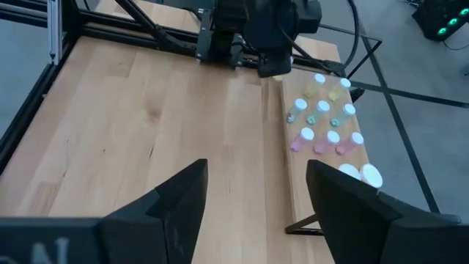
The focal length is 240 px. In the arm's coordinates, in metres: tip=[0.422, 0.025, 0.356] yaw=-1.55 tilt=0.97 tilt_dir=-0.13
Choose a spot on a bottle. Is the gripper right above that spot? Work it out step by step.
Bottle: at (305, 136)
Going straight down, the gripper lands at: (196, 256)
Offset right in the image ≈ 0.180 m
Offset up in the image ≈ 0.196 m
Image right, in the arm's axes = (cos(yaw), sin(yaw)) = (cos(-1.55), sin(-1.55)) = (0.021, -1.000)
Image up, in the arm's axes = (-sin(yaw), cos(yaw)) = (1.000, 0.021)
Move = offset right × image right + offset up × image up = 0.180 × (0.021, -1.000) + 0.196 × (1.000, 0.021) = (0.200, -0.176) m
Goal = tip + move = (0.422, 0.025) + (0.200, -0.176) = (0.622, -0.151) m
Length of the move = √(0.200² + (-0.176)²) = 0.266 m
Lined up (within 0.02 m)? 0.266 ≥ 0.02, so no
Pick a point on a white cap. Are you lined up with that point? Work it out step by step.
White cap: at (370, 173)
Going straight down, the gripper lands at: (196, 256)
Offset right in the image ≈ 0.299 m
Offset up in the image ≈ 0.131 m
Image right, in the arm's axes = (cos(yaw), sin(yaw)) = (cos(-1.55), sin(-1.55)) = (0.021, -1.000)
Image up, in the arm's axes = (-sin(yaw), cos(yaw)) = (1.000, 0.021)
Move = offset right × image right + offset up × image up = 0.299 × (0.021, -1.000) + 0.131 × (1.000, 0.021) = (0.137, -0.296) m
Goal = tip + move = (0.422, 0.025) + (0.137, -0.296) = (0.559, -0.271) m
Length of the move = √(0.137² + (-0.296)²) = 0.326 m
Lined up (within 0.02 m)? 0.326 ≥ 0.02, so no
